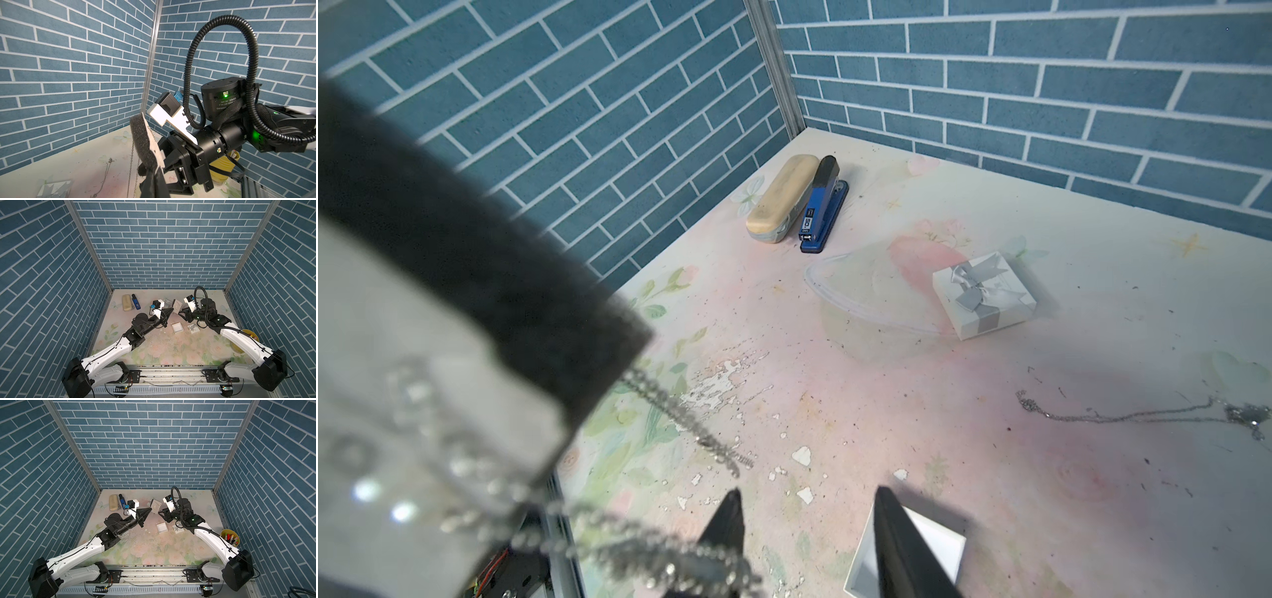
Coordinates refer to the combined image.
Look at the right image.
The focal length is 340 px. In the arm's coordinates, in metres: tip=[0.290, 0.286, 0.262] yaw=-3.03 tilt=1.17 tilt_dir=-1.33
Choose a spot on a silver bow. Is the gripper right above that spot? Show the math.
Silver bow: pixel (984, 296)
Spot straight below the gripper: (802, 501)
Gap right in the picture ≈ 0.138 m
Gap up in the picture ≈ 0.218 m
Picture right, in the arm's axes = (cos(yaw), sin(yaw)) = (cos(-3.03), sin(-3.03)) = (-0.994, -0.111)
Picture up, in the arm's axes = (-sin(yaw), cos(yaw)) = (0.111, -0.994)
Move = gap right × picture right + gap up × picture up = 0.138 × (-0.994, -0.111) + 0.218 × (0.111, -0.994) = (-0.113, -0.232) m
New position = tip + move = (0.290, 0.286) + (-0.113, -0.232) = (0.177, 0.054) m
Length of the move = √((-0.113)² + (-0.232)²) = 0.258 m
Lined up (within 0.02 m)? 0.258 ≥ 0.02, so no
